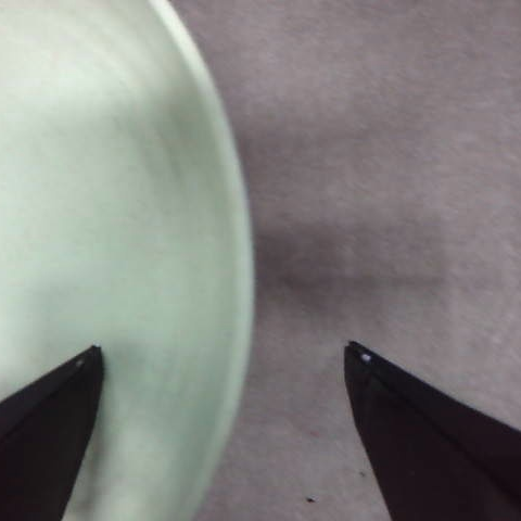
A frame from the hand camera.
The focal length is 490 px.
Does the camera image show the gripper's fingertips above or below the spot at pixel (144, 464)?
The gripper's fingertips appear above the spot at pixel (144, 464) in the camera image.
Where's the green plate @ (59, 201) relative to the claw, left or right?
Going by the photo, left.
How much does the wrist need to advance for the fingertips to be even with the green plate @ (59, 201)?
About 0.8 in.
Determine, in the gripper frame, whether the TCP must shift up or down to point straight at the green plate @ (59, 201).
Move the gripper up.
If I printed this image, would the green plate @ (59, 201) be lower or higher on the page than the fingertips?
In the image, the green plate @ (59, 201) appears higher than the fingertips.
